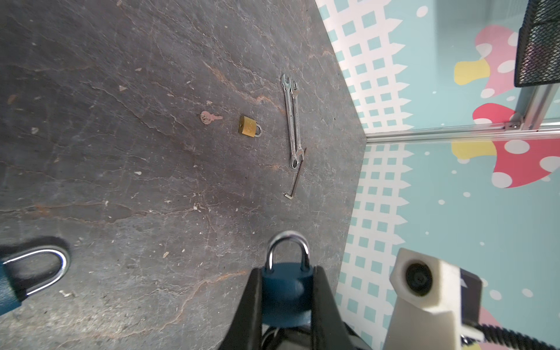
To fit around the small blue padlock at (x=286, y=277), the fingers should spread 2.2 cm.
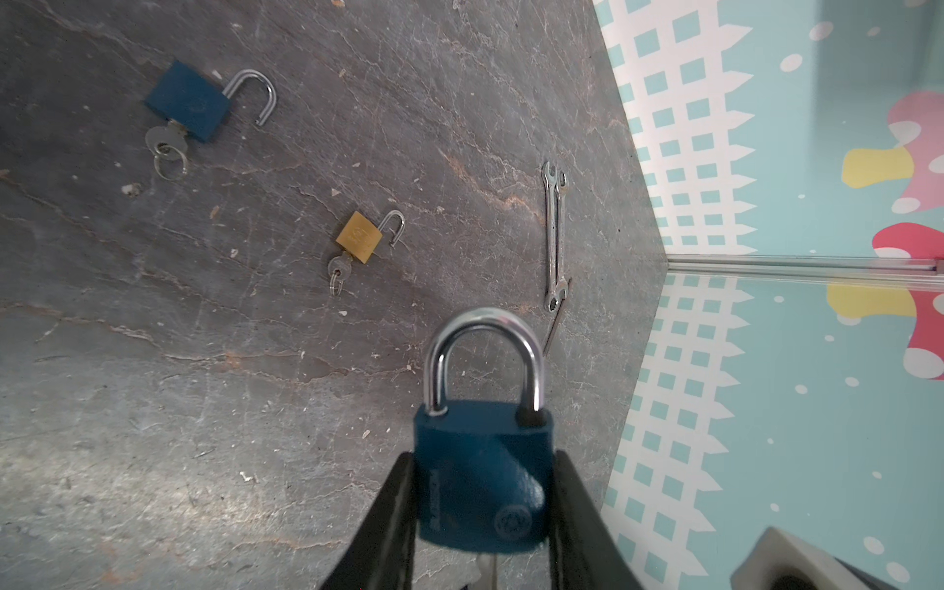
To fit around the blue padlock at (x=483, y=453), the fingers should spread 3.6 cm.
